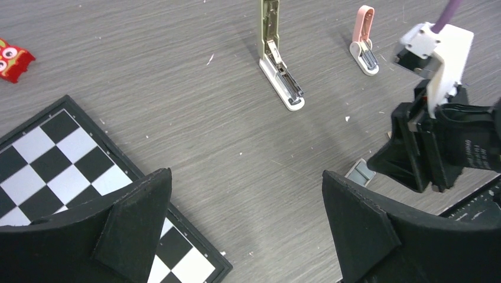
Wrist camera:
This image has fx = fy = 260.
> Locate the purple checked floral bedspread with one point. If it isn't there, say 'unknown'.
unknown
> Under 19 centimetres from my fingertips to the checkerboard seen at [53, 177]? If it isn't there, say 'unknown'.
no
